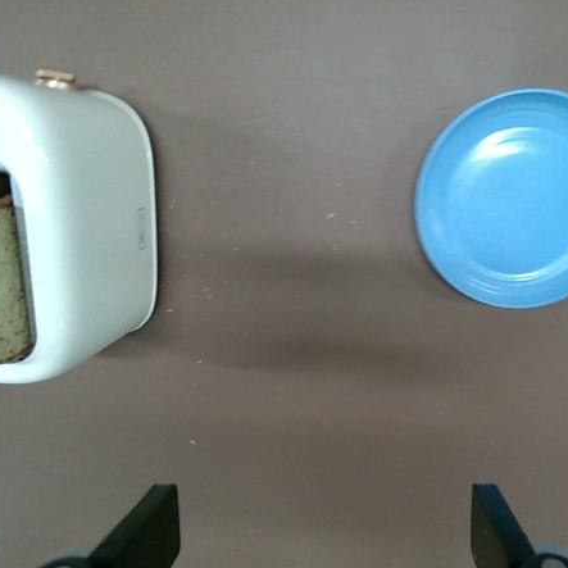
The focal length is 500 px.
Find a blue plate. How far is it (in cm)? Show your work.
Pixel: (528, 196)
Edge pixels: (526, 90), (526, 308)
Size in pixels = 308 - 90 = 218 px
Real size ≈ 19.9 cm
Depth = focal length * real size / size in pixels = 500 * 19.9 / 218 = 45.6 cm
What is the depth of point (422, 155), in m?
0.468
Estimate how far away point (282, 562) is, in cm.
61.0
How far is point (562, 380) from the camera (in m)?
0.525
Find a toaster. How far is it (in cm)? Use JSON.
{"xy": [85, 239], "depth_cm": 36.9}
